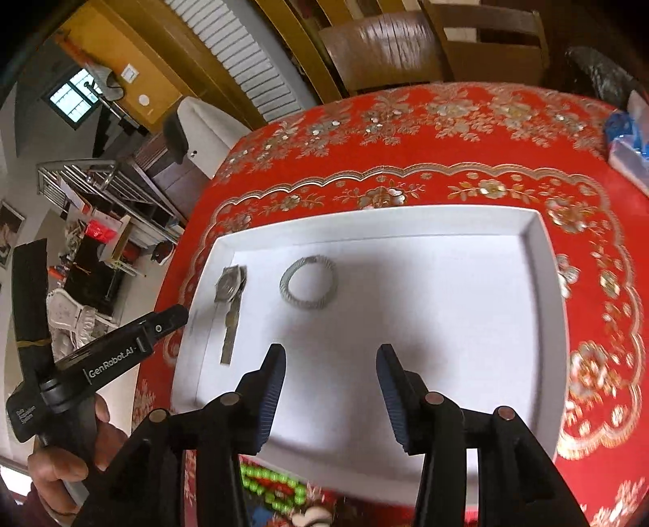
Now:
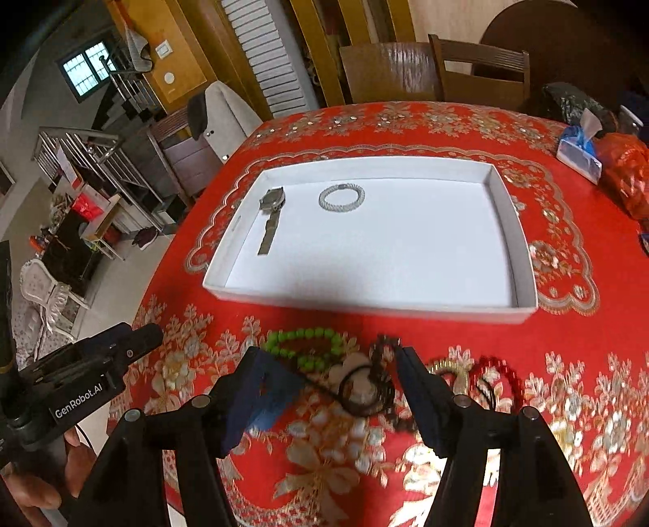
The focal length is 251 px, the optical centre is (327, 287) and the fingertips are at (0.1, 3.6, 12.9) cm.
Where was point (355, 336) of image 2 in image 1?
[320, 486]
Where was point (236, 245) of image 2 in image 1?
[199, 347]
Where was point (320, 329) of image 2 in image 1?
[284, 476]
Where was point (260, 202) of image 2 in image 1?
[215, 288]
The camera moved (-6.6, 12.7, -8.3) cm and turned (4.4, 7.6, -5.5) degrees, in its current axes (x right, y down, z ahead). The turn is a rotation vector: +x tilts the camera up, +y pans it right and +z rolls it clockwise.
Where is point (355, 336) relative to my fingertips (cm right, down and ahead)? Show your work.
Match in image 1: (320, 486)
Lens distortion: too large to triangulate
Depth ≈ 22.3 cm
Right of the camera = (x − centre x) × depth / focal length = (355 − 327) × 22.3 / 251 = 2.5 cm
Down from the camera = (y − centre y) × depth / focal length = (336 − 287) × 22.3 / 251 = 4.4 cm
From the fingertips = (right, down, depth) − fingertips = (2.5, 4.4, 22.3) − (0.1, 3.6, 12.9) = (2.4, 0.8, 9.4) cm
Between the fingers? no
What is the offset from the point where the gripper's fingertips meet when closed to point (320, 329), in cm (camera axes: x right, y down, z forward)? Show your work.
Match in image 1: (284, 476)
Lens distortion: too large to triangulate
Depth ≈ 22.8 cm
Right of the camera = (x − centre x) × depth / focal length = (320 − 327) × 22.8 / 251 = -0.6 cm
Down from the camera = (y − centre y) × depth / focal length = (329 − 287) × 22.8 / 251 = 3.8 cm
From the fingertips = (right, down, depth) − fingertips = (-0.6, 3.8, 22.8) − (0.1, 3.6, 12.9) = (-0.7, 0.2, 9.9) cm
Between the fingers? no
